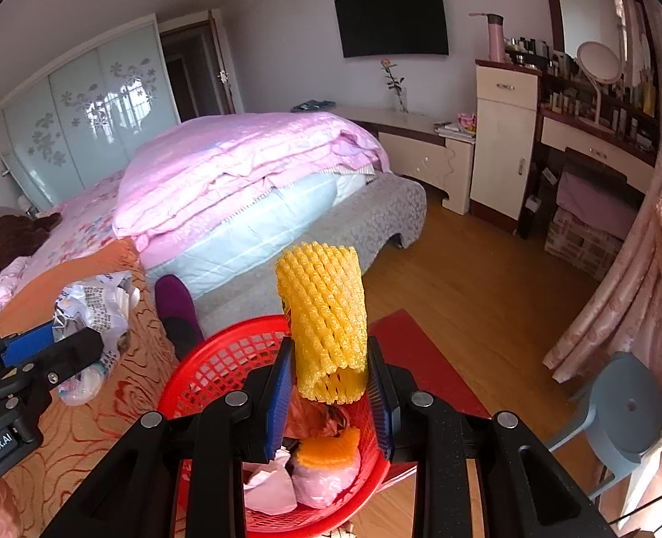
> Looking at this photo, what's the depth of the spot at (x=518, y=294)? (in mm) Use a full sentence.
The distance from the camera to the spot at (x=518, y=294) is 901 millimetres.
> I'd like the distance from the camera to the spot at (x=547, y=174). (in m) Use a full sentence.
From the viewpoint of this photo, the spot at (x=547, y=174) is 1.028 metres away.
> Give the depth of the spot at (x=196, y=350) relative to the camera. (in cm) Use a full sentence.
The distance between the lens and the spot at (x=196, y=350) is 24.6 centimetres.
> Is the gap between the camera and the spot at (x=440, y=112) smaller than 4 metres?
Yes.
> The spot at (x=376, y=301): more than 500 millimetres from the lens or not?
Yes.
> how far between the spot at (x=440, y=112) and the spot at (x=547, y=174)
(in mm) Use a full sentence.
The segment joining the spot at (x=440, y=112) and the spot at (x=547, y=174) has a length of 781 millimetres.
